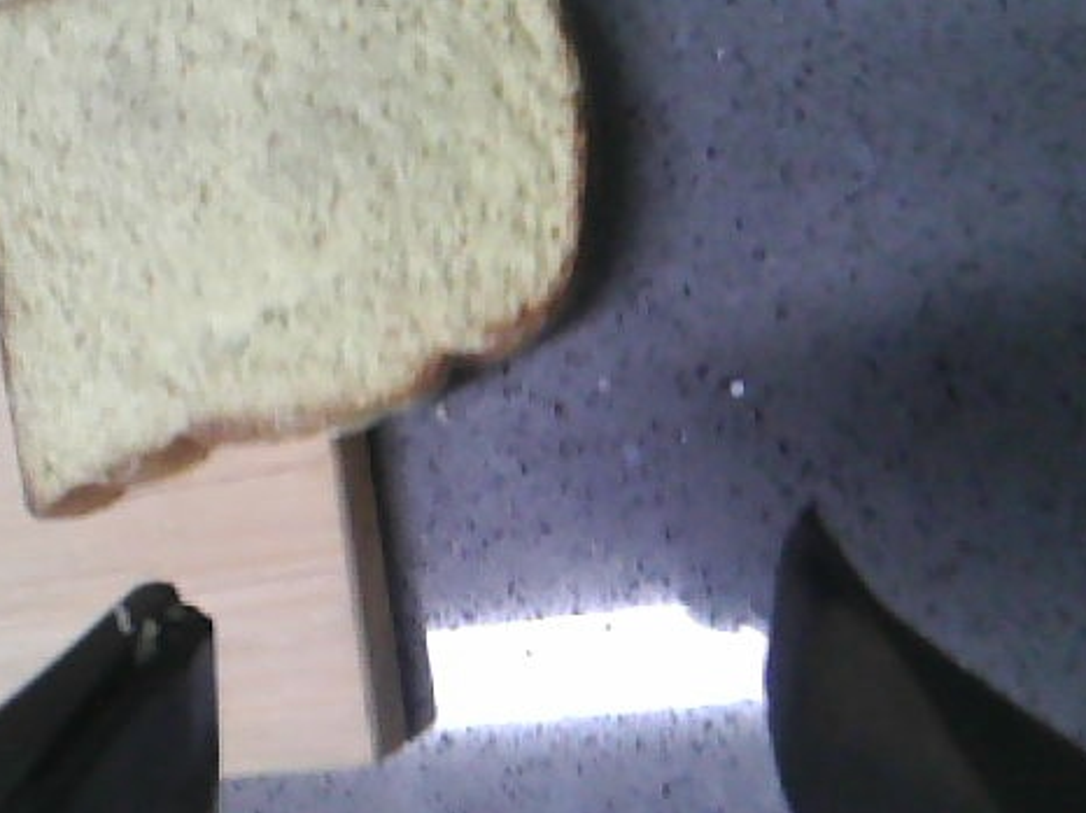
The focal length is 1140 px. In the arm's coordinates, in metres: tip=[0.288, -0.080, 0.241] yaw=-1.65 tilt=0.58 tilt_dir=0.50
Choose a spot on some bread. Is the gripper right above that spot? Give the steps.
Bread: at (276, 147)
Where the gripper would land: (698, 559)
Gap right in the picture ≈ -0.080 m
Gap up in the picture ≈ 0.089 m
Picture right, in the arm's axes = (cos(yaw), sin(yaw)) = (cos(-1.65), sin(-1.65)) = (-0.079, -0.997)
Picture up, in the arm's axes = (-sin(yaw), cos(yaw)) = (0.997, -0.079)
Move = gap right * picture right + gap up * picture up = -0.080 * (-0.079, -0.997) + 0.089 * (0.997, -0.079) = (0.095, 0.073) m
New position = tip + move = (0.288, -0.080) + (0.095, 0.073) = (0.383, -0.007) m
Distance to move = sqrt(0.095^2 + 0.073^2) = 0.120 m
Lined up (within 0.02 m)? 0.120 >= 0.02, so no
